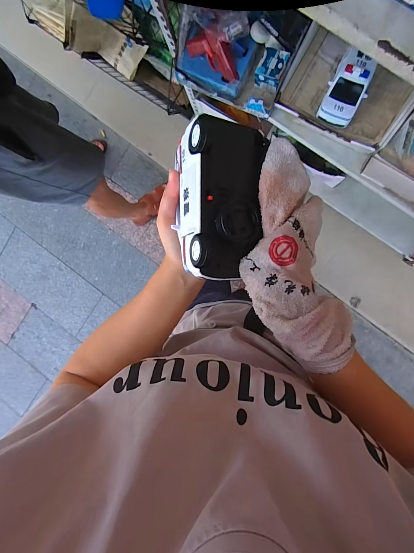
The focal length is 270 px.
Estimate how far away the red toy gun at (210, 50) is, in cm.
61.1
